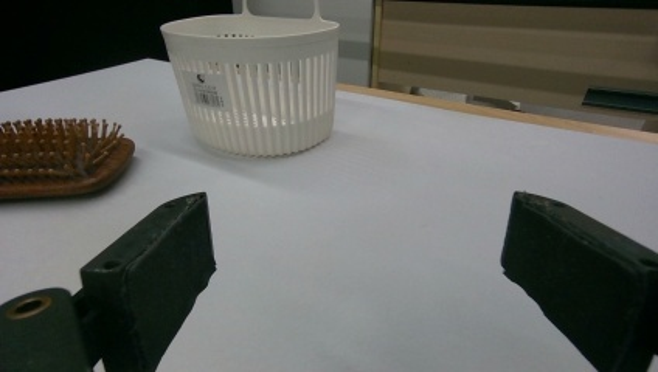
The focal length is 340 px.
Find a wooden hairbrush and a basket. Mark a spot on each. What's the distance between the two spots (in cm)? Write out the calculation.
Wooden hairbrush: at (64, 155), depth: about 24.2 cm
Basket: at (252, 61), depth: about 24.7 cm
Offset across the image: about 15.2 cm
Depth offset = 24.7 - 24.2 = 0.5 cm
Straight-line distance = sqrt(offset across the image^2 + depth offset^2) = sqrt(15.2^2 + 0.5^2) = 15.2 cm
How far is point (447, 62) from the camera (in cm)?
135.1
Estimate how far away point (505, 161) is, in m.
0.291
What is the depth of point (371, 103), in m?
0.422
